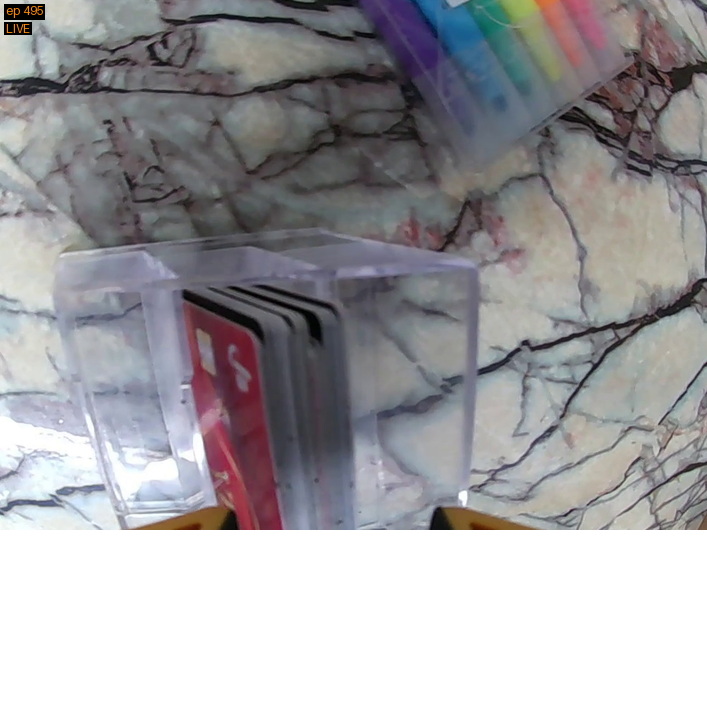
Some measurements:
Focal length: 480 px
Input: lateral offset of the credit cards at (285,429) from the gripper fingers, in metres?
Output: 0.013m left
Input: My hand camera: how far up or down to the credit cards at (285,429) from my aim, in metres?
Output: 0.013m up
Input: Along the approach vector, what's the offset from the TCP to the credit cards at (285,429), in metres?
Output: 0.007m
